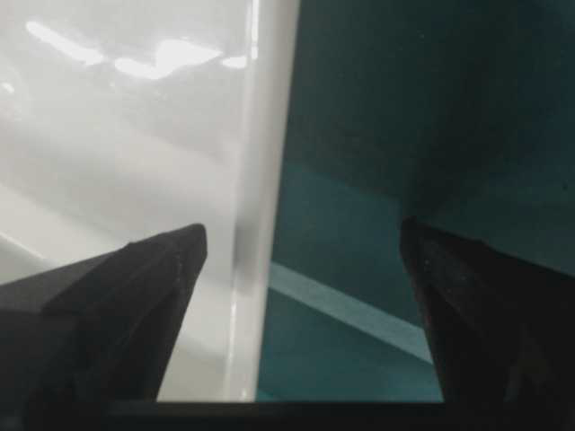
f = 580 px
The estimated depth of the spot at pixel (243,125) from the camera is 184 millimeters.
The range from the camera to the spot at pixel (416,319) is 180 millimeters.
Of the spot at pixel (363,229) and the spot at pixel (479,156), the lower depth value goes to the spot at pixel (479,156).
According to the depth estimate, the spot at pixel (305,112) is 165 millimeters from the camera.
